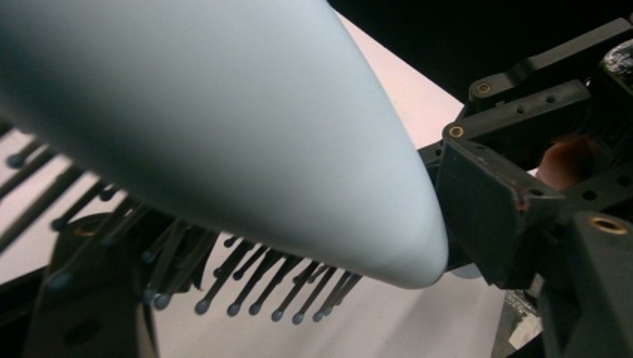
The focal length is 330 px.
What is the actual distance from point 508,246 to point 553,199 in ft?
0.062

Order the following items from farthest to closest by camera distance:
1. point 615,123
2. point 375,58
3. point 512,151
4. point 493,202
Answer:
point 375,58
point 512,151
point 615,123
point 493,202

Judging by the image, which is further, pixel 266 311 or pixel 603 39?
pixel 266 311

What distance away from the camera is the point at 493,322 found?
21.9 centimetres

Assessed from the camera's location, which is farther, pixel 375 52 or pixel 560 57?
pixel 375 52

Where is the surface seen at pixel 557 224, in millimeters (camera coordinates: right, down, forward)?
(60, 11, 80)

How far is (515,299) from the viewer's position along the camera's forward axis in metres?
0.236

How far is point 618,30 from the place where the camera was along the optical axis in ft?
0.370

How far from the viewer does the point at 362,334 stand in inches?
6.98

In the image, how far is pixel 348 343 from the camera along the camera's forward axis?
0.563 ft

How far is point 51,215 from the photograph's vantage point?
6.08 inches

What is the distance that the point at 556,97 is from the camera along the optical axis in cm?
11.4

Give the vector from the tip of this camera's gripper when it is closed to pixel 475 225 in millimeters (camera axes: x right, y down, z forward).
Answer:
(44, 19, -9)

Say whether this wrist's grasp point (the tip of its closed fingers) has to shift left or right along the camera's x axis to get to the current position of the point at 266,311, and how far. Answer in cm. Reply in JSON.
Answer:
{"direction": "left", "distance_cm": 3.0}

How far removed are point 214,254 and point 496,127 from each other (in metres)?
0.145

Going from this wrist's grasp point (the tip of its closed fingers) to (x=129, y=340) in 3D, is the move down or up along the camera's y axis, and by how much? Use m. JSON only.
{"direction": "down", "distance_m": 0.028}

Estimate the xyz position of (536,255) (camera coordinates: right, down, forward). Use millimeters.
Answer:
(58, 20, 85)

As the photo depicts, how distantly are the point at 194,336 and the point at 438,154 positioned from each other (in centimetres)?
13.2

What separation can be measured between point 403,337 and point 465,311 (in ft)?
0.189

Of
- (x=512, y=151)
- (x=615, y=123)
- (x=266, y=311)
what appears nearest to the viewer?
(x=615, y=123)

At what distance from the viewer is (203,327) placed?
0.150 meters

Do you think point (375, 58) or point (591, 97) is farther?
point (375, 58)

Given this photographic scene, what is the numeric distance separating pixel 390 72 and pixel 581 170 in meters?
0.297

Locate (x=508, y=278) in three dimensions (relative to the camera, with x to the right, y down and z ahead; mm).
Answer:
(53, 27, 89)

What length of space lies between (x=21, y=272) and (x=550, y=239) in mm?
192

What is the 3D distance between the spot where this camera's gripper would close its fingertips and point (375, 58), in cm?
34.5

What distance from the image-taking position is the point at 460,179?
99 millimetres
